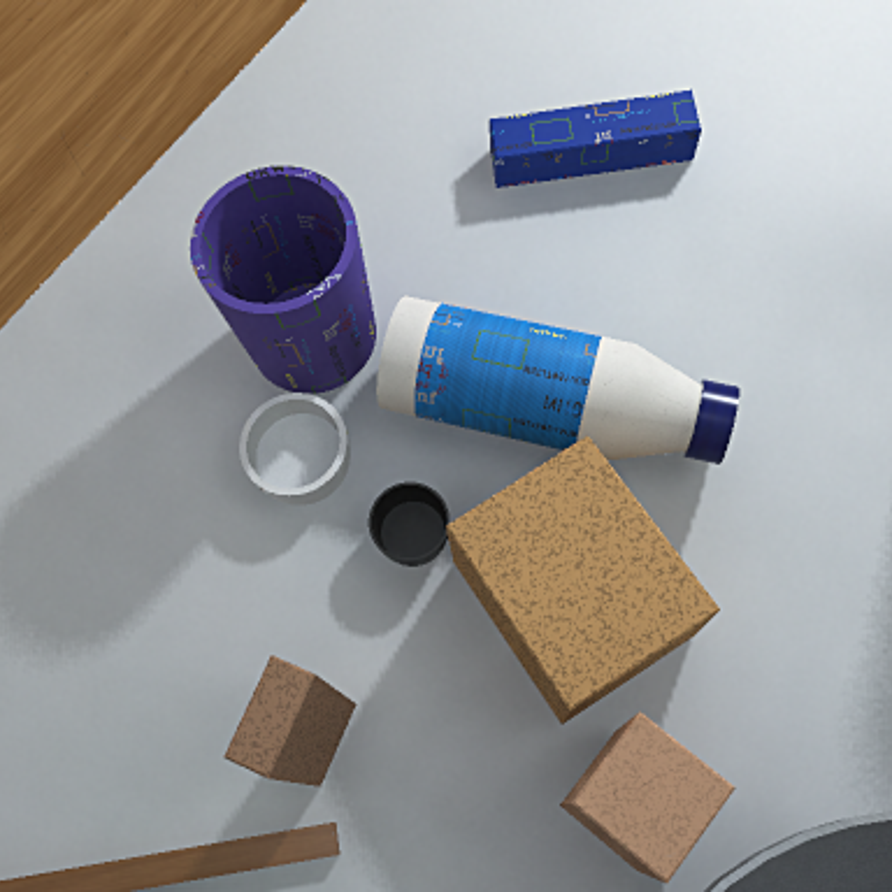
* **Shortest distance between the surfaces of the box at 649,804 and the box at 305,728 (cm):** 8.2
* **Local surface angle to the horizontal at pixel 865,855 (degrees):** 68
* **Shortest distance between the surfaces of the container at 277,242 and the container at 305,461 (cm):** 0.6
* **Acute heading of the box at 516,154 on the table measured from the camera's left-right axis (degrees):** 6
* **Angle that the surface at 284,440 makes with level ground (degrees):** 0
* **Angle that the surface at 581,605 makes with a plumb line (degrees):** 90
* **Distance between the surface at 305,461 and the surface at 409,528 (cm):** 5.1
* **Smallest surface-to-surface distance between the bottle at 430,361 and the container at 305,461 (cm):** 1.6
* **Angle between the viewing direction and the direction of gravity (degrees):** 20
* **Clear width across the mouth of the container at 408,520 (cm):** 2.9
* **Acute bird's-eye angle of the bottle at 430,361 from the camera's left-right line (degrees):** 15
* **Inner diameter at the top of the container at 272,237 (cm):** 5.3
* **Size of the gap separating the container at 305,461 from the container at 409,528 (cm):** 2.0
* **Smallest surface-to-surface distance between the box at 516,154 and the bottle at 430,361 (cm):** 7.5
